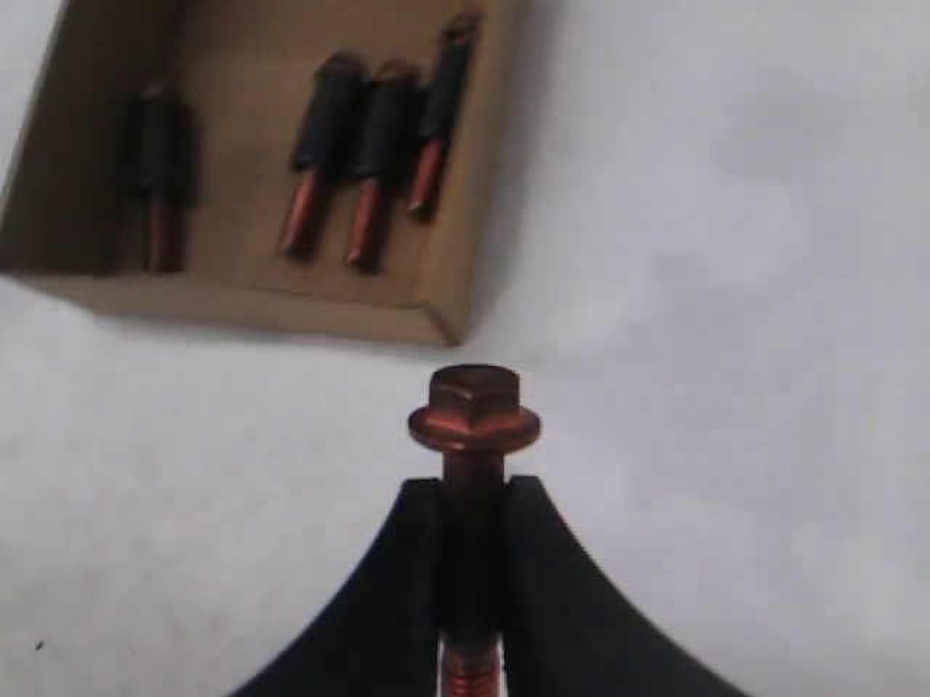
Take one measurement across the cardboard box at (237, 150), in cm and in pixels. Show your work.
Actual size ≈ 17.9 cm
Opposite edges: (23, 130), (489, 174)
Apparent size = sqrt((489 - 23)^2 + (174 - 130)^2) = 468 px
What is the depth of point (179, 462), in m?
0.269
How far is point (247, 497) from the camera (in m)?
0.261
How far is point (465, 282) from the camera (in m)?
0.263
